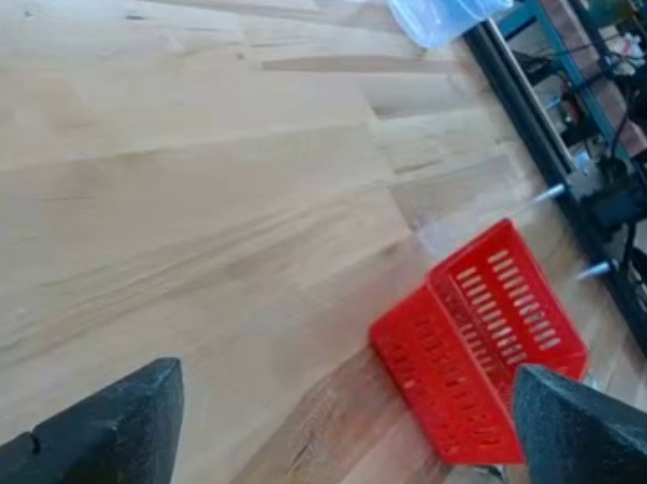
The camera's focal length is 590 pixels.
### What lateral correction lines the TCP up with the red basket at (478,324)? A rough figure will do. Reply in plain English.
It's 113 millimetres right.

### How far must the jaws travel forward to reach the level of the red basket at (478,324)? A rough figure will do. Reply in plain English.
291 millimetres or so.

